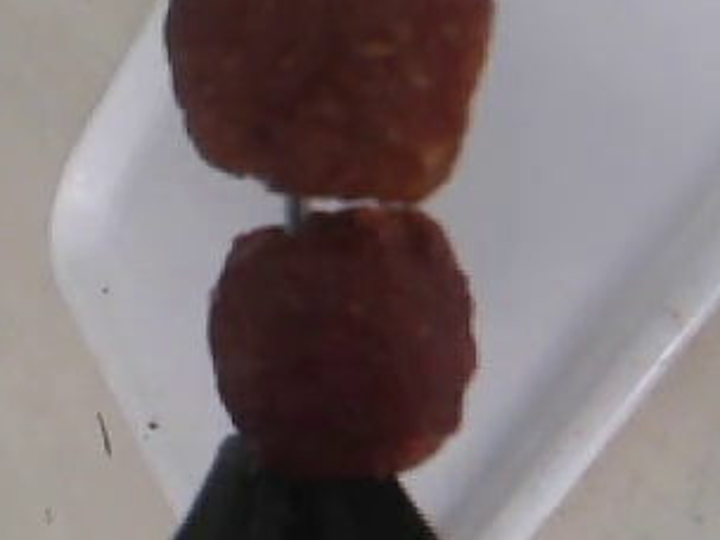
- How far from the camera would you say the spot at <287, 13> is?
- 9.2 centimetres
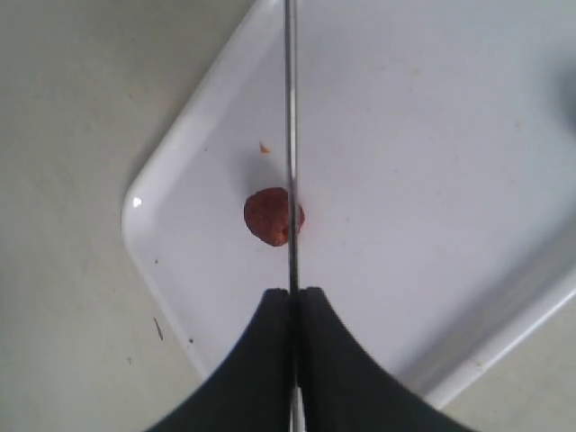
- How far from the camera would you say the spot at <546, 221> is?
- 16.3 centimetres
